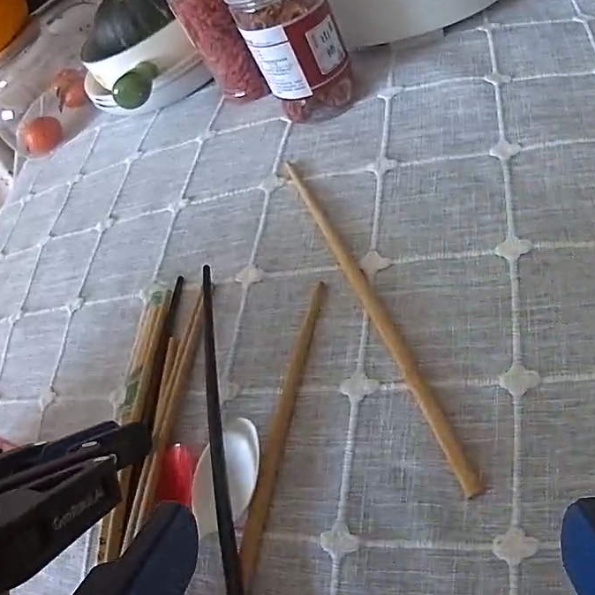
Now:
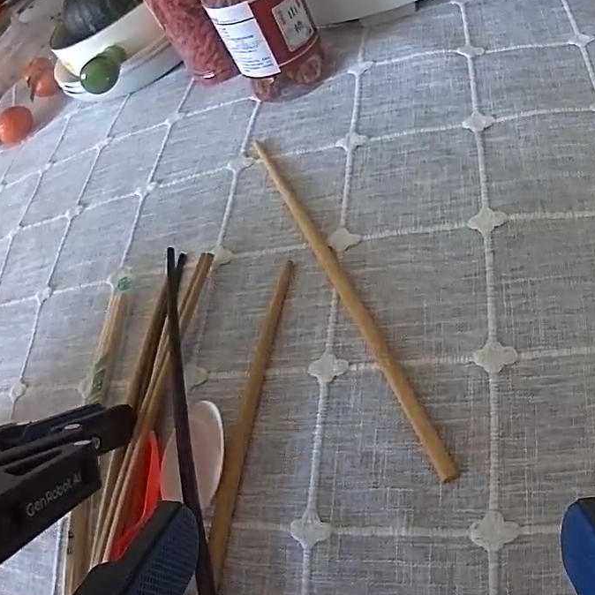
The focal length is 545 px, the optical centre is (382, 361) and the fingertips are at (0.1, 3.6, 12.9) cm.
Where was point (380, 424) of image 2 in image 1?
[408, 441]
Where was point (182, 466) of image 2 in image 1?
[215, 477]
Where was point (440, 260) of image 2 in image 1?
[468, 285]
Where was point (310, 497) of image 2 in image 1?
[340, 510]
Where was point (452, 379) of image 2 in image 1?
[478, 400]
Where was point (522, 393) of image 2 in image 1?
[544, 415]
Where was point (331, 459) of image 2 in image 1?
[361, 474]
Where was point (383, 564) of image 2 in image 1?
[409, 575]
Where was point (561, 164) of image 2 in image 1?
[584, 194]
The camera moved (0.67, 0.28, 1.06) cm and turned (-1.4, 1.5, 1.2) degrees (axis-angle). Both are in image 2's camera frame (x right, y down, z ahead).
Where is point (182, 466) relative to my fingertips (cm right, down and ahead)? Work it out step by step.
Same point in image 1: (215, 477)
Lens distortion: too large to triangulate
Depth ≈ 21.9 cm
Right of the camera ≈ -8.6 cm
Down from the camera ≈ 4.5 cm
Offset = (right, down, depth) − fingertips = (-8.6, 4.5, 21.9) − (0.1, 3.6, 12.9) = (-8.7, 0.9, 9.0) cm
Between the fingers? no
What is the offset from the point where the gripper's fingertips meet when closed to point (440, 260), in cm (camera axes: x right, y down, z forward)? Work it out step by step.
Same point in image 1: (468, 285)
Lens distortion: small
Corrected for the turn = (468, 285) rotated by (1.4, -1.5, -1.2) degrees = (452, 270)
Shift in x = 452 − 440 = 12 px
Pixels from centre = 452 − 382 = 70 px
Depth = (focal length × move right − pixels from centre × move ahead) ÷ shift = (545 × 0.67 − 70 × 1.06) ÷ 12 = (365.15 − 74.2) ÷ 12 = 290.95 ÷ 12 = 24.2 cm
Right of the camera = (x − centre x) × depth ÷ focal length = (440 − 382) × 24.2 ÷ 545 = 2.6 cm
Down from the camera = (y − centre y) × depth ÷ focal length = (260 − 361) × 24.2 ÷ 545 = -4.5 cm
Offset = (right, down, depth) − fingertips = (2.6, -4.5, 24.2) − (0.1, 3.6, 12.9) = (2.5, -8.1, 11.3) cm
Between the fingers? no
